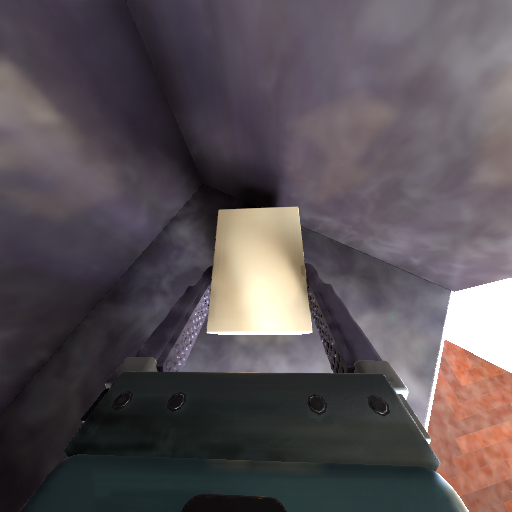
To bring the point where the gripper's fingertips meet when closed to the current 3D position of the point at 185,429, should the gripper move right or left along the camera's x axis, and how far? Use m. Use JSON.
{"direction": "left", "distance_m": 0.020}

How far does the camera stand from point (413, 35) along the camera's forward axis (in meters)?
0.08

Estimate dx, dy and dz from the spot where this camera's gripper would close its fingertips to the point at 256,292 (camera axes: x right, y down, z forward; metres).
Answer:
(-0.003, 0.010, -0.037)

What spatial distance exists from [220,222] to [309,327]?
0.10 m

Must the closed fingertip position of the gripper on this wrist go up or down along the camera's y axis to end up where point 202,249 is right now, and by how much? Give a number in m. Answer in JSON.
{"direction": "up", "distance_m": 0.023}

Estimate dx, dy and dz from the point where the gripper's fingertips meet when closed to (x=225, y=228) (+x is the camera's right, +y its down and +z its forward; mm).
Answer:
(-29, -38, -13)

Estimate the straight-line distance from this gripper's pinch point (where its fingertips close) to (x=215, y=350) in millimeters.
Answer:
93

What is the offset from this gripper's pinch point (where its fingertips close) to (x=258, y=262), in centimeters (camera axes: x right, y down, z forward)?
(-0.2, -1.0, -2.7)

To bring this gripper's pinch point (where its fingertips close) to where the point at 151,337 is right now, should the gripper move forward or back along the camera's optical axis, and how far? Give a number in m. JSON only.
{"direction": "back", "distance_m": 0.081}

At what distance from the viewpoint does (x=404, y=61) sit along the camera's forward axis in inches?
3.49

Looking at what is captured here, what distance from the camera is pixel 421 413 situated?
0.16 meters

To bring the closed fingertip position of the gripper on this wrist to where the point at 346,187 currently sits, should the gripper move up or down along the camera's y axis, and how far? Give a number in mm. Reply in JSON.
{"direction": "up", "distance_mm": 74}

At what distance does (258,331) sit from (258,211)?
0.311 feet

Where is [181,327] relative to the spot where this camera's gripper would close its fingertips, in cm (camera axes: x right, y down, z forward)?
(-4.0, 2.0, -7.5)

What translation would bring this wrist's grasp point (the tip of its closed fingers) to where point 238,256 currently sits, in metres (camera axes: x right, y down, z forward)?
(-0.017, -0.015, -0.024)

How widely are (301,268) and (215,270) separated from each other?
0.209 ft

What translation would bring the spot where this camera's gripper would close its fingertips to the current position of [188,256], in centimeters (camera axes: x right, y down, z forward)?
(-8.7, -1.5, 6.4)

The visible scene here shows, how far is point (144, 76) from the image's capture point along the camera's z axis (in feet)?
0.52

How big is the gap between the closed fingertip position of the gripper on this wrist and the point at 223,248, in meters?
0.04

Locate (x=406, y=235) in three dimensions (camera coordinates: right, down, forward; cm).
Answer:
(13.7, -1.9, 16.9)
